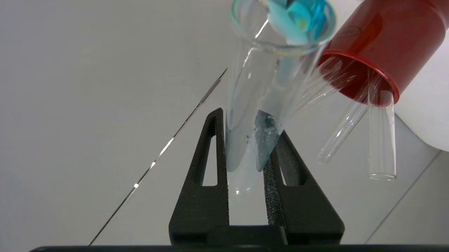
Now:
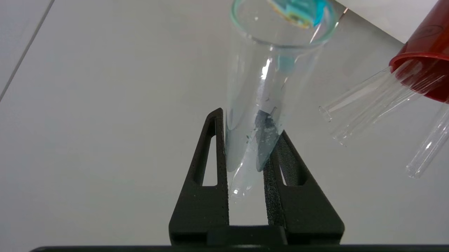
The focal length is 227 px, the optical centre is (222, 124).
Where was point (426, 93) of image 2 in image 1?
[340, 90]
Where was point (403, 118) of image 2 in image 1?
[321, 110]
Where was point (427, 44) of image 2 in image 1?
[348, 44]
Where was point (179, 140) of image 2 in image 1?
[96, 119]
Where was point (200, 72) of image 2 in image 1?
[126, 41]
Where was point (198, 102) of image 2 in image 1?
[121, 76]
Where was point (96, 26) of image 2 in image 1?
out of view
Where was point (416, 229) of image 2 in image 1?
hidden
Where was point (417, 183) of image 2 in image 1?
[325, 167]
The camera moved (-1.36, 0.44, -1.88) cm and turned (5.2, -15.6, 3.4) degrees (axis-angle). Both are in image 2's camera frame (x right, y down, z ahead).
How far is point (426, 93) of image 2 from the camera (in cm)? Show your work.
Same point in image 1: (340, 90)
Lens distortion: small
Corrected for the turn = (340, 90) rotated by (-5.2, 15.6, -3.4) degrees = (430, 96)
Disparity in x = 430 - 426 = 4 px, too small to triangulate
Depth ≈ 22.4 cm
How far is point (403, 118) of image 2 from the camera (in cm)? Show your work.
Same point in image 1: (321, 110)
Lens distortion: small
Corrected for the turn = (321, 110) rotated by (-5.2, 15.6, -3.4) degrees = (406, 121)
Disparity in x = 406 - 403 = 3 px, too small to triangulate
Depth ≈ 33.8 cm
